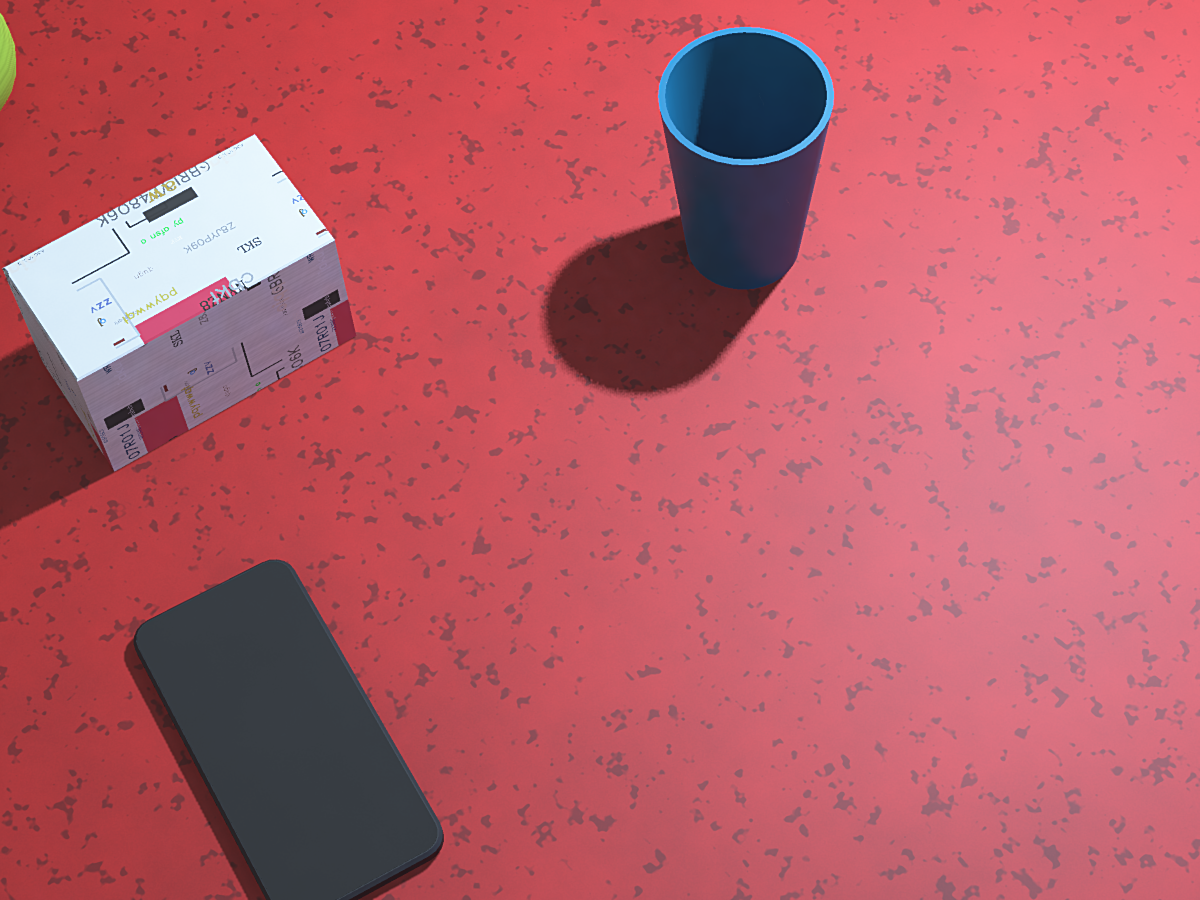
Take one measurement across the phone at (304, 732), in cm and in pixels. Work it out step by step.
Actual size ≈ 7.6 cm
Endpoints: (206, 784), (368, 699)
Size in pixels = √((368 - 206)² + (784 - 699)²) = 183 px
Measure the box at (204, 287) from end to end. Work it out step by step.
Actual size ≈ 13.8 cm
Endpoints: (51, 373), (320, 223)
Size in pixels = √((320 - 51)² + (373 - 223)²) = 308 px
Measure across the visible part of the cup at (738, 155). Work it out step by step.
Actual size ≈ 6.9 cm
Endpoints: (665, 138), (816, 174)
Size in pixels = √((816 - 665)² + (174 - 138)²) = 155 px
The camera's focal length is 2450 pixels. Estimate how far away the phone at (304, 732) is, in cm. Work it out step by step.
Distance = focal length × actual size / size in pixels = 2450 × 7.6 / 183 = 101.7 cm
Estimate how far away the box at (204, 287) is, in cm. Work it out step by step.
Distance = focal length × actual size / size in pixels = 2450 × 13.8 / 308 = 109.8 cm
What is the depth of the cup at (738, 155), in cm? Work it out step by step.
Distance = focal length × actual size / size in pixels = 2450 × 6.9 / 155 = 109.1 cm
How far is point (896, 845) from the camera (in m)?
1.002
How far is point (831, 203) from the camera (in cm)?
116.8
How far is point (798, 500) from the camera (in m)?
1.086
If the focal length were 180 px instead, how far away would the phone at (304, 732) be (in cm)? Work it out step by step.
Distance = focal length × actual size / size in pixels = 180 × 7.6 / 183 = 7.5 cm
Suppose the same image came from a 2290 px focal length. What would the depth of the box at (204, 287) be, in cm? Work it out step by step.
Distance = focal length × actual size / size in pixels = 2290 × 13.8 / 308 = 102.6 cm
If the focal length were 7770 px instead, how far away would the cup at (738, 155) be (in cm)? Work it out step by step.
Distance = focal length × actual size / size in pixels = 7770 × 6.9 / 155 = 345.9 cm
